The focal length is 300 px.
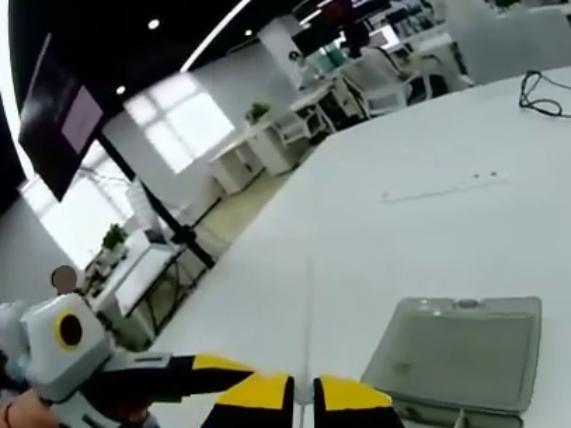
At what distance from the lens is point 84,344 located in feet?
0.542

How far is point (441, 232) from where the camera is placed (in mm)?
394

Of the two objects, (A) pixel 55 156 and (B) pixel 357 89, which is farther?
(B) pixel 357 89

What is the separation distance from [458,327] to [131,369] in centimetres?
29.7

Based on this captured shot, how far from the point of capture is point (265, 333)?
0.453m

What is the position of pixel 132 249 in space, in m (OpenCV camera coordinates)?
(-1.473, 0.304, 2.576)

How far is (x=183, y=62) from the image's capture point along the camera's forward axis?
15.884ft

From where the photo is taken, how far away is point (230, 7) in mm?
3986

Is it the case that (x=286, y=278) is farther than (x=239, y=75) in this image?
No

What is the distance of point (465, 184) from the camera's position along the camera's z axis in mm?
444

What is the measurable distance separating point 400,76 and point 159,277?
6.827 feet

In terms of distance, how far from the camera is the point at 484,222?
0.350 metres

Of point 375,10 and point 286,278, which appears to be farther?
point 375,10

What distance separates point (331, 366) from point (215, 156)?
16.197 feet

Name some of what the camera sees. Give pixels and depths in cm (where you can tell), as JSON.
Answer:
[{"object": "box", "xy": [458, 365], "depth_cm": 20.9}, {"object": "divider", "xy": [310, 301]}]

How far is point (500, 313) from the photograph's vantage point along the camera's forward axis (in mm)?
217

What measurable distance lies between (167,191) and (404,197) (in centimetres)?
473.2

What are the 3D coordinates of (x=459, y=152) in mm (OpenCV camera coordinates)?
(358, -138, 535)
